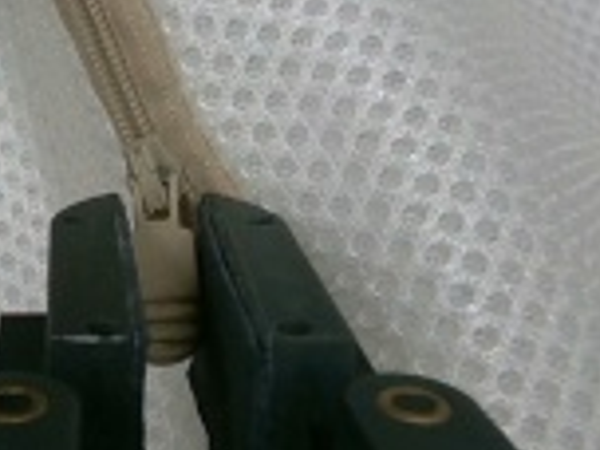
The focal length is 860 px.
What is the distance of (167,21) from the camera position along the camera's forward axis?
0.09 metres

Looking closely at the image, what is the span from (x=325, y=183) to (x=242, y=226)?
0.01m

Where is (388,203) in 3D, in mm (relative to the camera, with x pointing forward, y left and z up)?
(95, -9, 2)

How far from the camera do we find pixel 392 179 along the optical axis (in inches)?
3.75

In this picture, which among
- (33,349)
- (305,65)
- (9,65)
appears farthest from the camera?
(9,65)

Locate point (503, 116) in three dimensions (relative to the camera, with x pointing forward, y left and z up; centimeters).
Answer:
(10.5, -2.2, 1.2)

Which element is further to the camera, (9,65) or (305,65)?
(9,65)

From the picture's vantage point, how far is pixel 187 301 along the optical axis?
90 mm

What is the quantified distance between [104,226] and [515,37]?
0.302ft

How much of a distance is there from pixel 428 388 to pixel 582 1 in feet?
0.41

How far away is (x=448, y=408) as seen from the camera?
71 millimetres

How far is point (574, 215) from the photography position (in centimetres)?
11.0

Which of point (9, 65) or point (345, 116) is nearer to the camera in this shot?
point (345, 116)

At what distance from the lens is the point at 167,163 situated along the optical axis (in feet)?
0.30

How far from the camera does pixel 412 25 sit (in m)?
0.10

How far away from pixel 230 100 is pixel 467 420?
0.04 metres

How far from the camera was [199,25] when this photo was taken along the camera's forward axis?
0.09 m

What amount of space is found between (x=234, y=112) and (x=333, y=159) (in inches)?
0.46

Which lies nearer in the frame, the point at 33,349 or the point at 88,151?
the point at 33,349

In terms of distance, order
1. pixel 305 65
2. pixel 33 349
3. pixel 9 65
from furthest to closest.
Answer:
1. pixel 9 65
2. pixel 305 65
3. pixel 33 349

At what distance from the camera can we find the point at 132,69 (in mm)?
92

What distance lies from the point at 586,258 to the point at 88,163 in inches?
2.27

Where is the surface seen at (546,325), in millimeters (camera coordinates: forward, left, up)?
(97, -24, -10)
